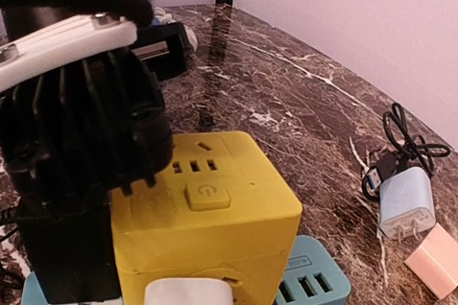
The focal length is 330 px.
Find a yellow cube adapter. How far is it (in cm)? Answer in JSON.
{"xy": [219, 215], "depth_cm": 9.3}
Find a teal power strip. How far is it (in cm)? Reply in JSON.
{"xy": [315, 287], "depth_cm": 14.0}
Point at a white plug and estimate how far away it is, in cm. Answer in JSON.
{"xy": [406, 199], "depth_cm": 20.2}
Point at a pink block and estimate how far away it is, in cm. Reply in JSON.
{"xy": [441, 263], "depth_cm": 17.8}
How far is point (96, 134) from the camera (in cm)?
6.9
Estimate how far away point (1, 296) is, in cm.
16.6
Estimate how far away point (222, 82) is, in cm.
35.7
